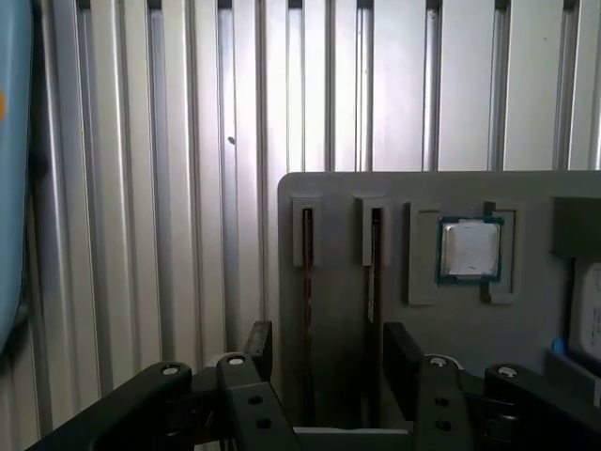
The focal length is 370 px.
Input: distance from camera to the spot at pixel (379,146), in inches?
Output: 8.5 in
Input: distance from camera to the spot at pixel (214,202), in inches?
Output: 8.6 in
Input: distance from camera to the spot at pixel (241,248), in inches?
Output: 8.7 in
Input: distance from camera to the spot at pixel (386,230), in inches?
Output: 7.6 in
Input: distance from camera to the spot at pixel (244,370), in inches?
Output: 4.0 in
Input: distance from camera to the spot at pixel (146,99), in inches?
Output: 8.4 in
